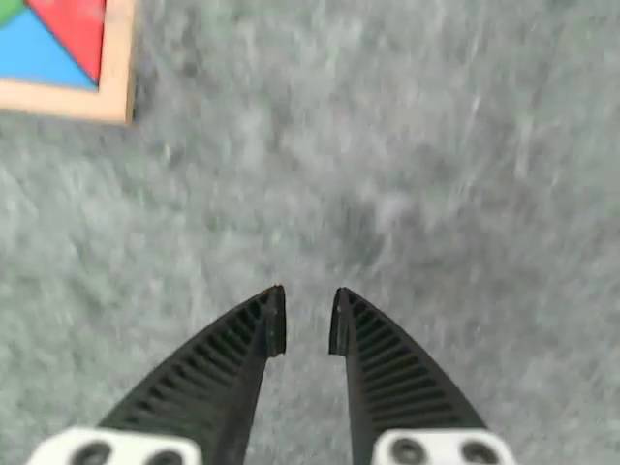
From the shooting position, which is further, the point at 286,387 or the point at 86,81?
the point at 286,387

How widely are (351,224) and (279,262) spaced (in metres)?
0.033

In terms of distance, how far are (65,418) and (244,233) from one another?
0.100 metres

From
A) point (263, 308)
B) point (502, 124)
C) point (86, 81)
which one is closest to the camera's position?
point (263, 308)

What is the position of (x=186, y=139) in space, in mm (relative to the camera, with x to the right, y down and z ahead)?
(-51, -36, 166)

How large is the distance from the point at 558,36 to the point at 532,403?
155 millimetres

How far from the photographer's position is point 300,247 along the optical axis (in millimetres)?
175

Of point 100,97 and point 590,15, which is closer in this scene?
point 100,97

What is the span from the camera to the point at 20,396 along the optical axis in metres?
0.167

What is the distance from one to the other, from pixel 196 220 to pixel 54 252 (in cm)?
5.3

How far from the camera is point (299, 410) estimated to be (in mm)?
180

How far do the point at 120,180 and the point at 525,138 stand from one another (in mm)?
161

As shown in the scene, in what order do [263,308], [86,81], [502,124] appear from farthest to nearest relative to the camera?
1. [502,124]
2. [86,81]
3. [263,308]

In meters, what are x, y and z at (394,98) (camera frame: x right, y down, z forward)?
(0.030, -0.053, 0.173)

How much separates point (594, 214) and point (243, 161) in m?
0.148

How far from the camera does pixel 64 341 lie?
0.550 ft

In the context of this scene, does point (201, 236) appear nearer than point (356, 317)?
No

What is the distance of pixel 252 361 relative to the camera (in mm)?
102

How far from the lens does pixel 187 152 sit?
0.546 feet

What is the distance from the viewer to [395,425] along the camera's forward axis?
3.19 inches

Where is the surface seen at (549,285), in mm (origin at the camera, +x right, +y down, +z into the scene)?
(98, 22, 187)

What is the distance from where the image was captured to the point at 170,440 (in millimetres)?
73

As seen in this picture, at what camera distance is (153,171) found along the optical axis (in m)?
0.166
